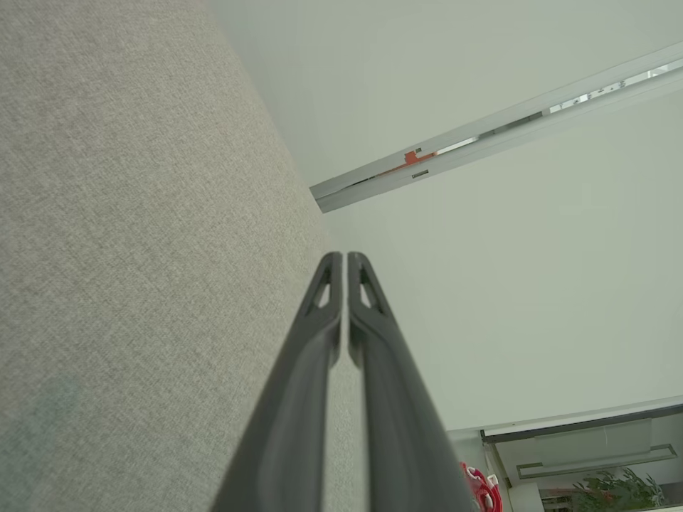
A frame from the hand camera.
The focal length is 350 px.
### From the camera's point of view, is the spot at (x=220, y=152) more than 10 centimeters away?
yes

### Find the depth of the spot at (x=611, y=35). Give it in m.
~0.557 meters

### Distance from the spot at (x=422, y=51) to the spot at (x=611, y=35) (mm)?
~312 millimeters

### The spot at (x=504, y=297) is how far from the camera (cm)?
~87.0 centimeters

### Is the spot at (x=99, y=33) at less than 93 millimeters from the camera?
no

